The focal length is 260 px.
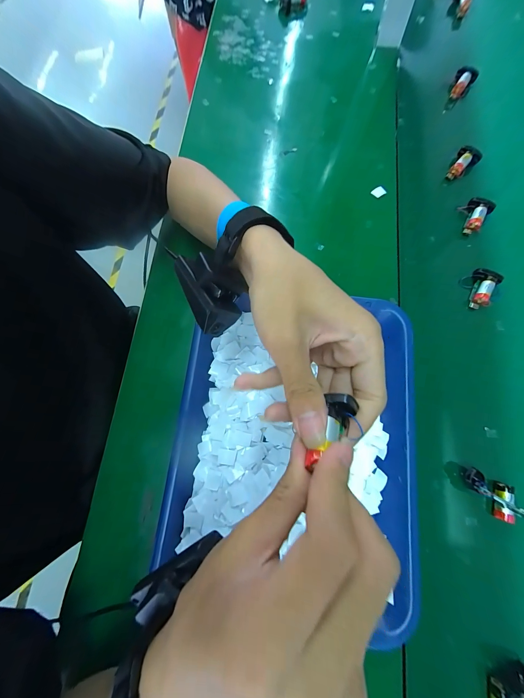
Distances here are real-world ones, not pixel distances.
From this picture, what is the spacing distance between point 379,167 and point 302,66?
25.0cm

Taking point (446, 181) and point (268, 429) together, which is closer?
point (268, 429)

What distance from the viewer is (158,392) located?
35.1 centimetres

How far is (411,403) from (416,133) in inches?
16.88

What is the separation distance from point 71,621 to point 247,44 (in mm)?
830

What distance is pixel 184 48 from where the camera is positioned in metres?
0.993

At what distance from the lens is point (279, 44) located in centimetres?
47.5

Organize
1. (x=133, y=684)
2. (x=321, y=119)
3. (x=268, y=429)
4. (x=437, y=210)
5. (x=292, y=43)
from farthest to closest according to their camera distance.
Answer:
(x=292, y=43) → (x=321, y=119) → (x=437, y=210) → (x=268, y=429) → (x=133, y=684)

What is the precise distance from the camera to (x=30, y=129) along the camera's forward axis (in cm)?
17.4

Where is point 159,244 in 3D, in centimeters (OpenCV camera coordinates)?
(-13.5, -13.7, 34.2)

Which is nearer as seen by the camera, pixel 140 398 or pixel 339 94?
pixel 140 398

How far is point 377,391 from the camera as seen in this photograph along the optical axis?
0.150 meters

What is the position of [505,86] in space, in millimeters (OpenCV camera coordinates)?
(441, -474, 471)

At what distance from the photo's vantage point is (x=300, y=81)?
17.81 inches

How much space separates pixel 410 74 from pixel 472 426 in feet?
2.137

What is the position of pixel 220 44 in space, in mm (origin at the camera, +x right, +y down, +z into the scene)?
(-75, -551, 472)

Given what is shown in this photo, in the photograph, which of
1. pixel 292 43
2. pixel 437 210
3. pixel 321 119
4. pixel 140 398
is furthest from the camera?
pixel 292 43

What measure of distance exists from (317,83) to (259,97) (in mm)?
106

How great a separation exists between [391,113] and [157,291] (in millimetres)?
473

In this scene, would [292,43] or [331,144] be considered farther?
[292,43]

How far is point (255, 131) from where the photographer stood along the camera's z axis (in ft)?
1.382

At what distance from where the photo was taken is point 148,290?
35.9 centimetres

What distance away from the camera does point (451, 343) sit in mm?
507
